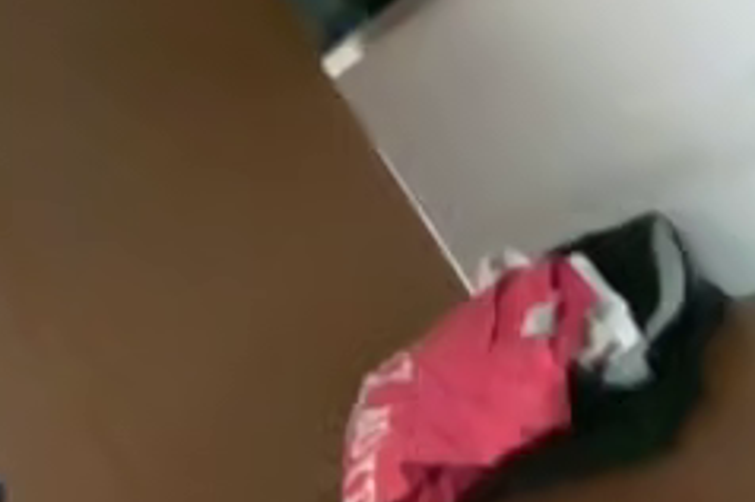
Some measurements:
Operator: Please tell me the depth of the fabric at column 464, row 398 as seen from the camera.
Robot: 77.5 centimeters
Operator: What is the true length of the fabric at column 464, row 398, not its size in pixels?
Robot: 25.2 centimeters
